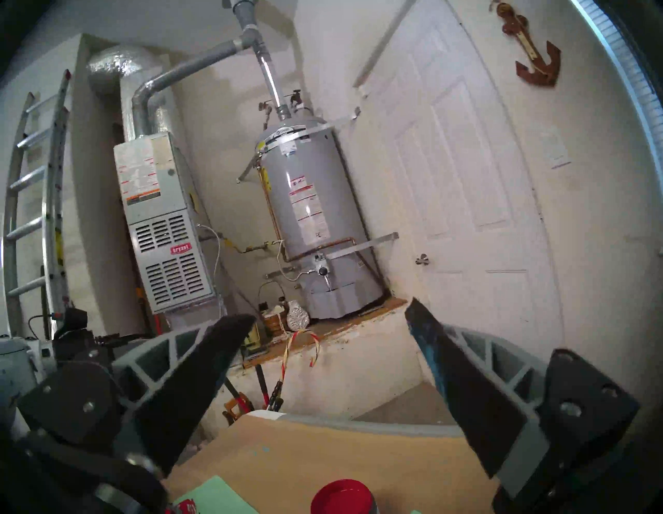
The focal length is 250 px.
- Given pixel 532,55 and pixel 408,334, return the one farther from the camera.
- Pixel 408,334, it's more distant.
- Could you estimate how far pixel 511,217 is from the camera? Roughly is fine.
- I'd estimate 0.9 metres.
- What distance is pixel 235,20 from the camera at? Roughly is fine.
- 2.0 metres from the camera.
- What is the distance between the camera and pixel 332,2? Roughly is fine.
- About 1.4 metres from the camera.
- Give me the depth of pixel 299,5. Roughly is fine.
- Estimated at 1.8 metres.
- Distance between pixel 299,5 and pixel 511,217 please
Roughly is fine.
- Best guess: 2.4 metres.
